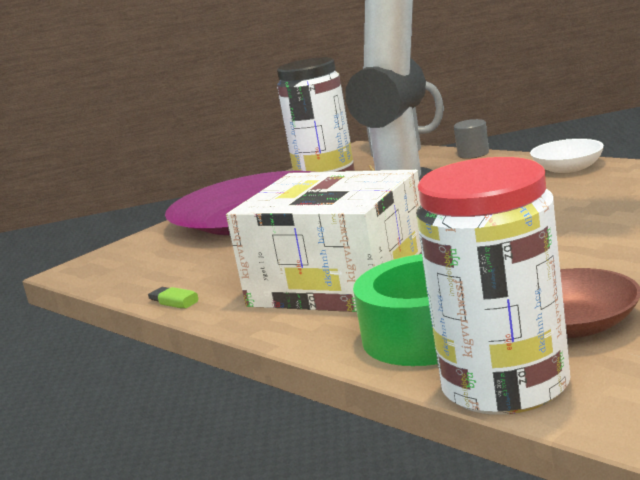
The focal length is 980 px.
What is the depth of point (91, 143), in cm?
449.8
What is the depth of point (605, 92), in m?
4.71
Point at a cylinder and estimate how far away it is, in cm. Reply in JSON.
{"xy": [471, 138], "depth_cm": 122.0}
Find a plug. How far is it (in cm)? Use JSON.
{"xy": [174, 297], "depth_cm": 91.7}
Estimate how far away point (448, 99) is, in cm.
463.2
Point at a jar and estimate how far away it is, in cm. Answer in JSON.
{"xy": [494, 284], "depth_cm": 60.5}
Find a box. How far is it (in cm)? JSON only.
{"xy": [322, 236], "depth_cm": 82.7}
